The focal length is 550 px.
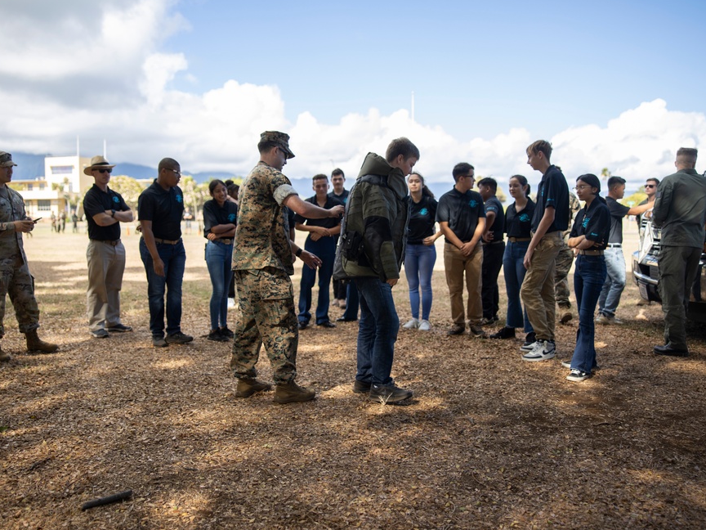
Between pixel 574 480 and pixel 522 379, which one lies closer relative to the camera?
pixel 574 480

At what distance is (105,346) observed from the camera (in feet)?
22.8

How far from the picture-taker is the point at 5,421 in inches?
173

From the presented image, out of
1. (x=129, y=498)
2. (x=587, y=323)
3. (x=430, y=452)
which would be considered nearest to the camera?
(x=129, y=498)

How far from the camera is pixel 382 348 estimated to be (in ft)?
15.5

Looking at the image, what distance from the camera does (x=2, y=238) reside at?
6.04 metres

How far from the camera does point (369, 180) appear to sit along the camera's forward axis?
443 centimetres

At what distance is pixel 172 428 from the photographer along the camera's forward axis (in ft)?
13.9

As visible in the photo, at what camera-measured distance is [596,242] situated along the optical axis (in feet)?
17.2

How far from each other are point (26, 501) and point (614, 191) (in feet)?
27.1

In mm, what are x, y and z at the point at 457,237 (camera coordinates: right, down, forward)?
(1405, -369, 7387)

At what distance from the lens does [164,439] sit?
158 inches

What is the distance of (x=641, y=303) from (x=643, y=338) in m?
3.02

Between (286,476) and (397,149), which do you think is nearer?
(286,476)

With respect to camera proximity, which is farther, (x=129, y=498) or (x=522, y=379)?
(x=522, y=379)

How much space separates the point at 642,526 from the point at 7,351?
6728 mm

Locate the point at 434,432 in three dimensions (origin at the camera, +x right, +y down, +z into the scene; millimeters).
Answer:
(612, 1255, 4126)

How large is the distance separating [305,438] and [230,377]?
5.98 feet

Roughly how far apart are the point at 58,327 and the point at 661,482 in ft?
25.5

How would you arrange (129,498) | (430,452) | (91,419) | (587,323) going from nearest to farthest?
1. (129,498)
2. (430,452)
3. (91,419)
4. (587,323)

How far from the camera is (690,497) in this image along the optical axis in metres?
3.10

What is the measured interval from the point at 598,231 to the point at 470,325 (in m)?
2.60

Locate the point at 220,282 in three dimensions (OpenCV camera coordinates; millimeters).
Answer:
(-1774, 235, 7390)
